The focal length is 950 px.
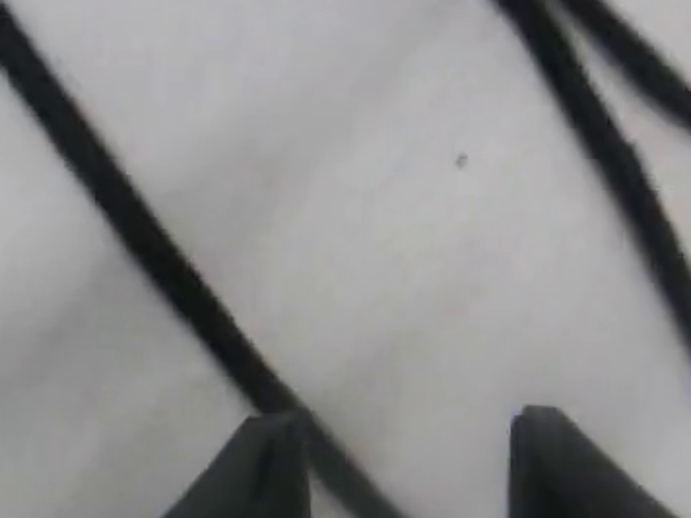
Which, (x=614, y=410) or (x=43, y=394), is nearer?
(x=43, y=394)

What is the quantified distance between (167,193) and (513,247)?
0.066 metres

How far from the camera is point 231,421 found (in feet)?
0.572

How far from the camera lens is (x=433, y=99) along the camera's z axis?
175 mm

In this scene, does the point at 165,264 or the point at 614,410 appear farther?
the point at 614,410

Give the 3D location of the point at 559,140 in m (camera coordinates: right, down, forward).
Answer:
(0.041, -0.023, 0.182)

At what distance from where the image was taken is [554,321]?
18.6cm

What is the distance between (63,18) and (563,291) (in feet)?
0.338

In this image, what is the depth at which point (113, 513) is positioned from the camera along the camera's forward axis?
0.172 m

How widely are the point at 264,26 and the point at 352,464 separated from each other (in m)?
0.081

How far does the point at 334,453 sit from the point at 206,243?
0.046m

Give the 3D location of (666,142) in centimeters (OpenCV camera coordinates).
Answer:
(6.4, -2.3, 18.7)

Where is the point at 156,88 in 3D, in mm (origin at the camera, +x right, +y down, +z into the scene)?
(-32, -29, 164)

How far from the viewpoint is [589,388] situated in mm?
190

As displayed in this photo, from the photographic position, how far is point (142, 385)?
0.170 metres

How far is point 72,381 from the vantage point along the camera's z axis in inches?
6.60

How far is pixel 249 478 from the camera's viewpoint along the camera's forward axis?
0.098 m

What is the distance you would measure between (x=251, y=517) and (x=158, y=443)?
0.087 m

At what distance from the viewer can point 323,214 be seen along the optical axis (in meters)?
0.173

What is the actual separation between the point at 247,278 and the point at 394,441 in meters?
0.043
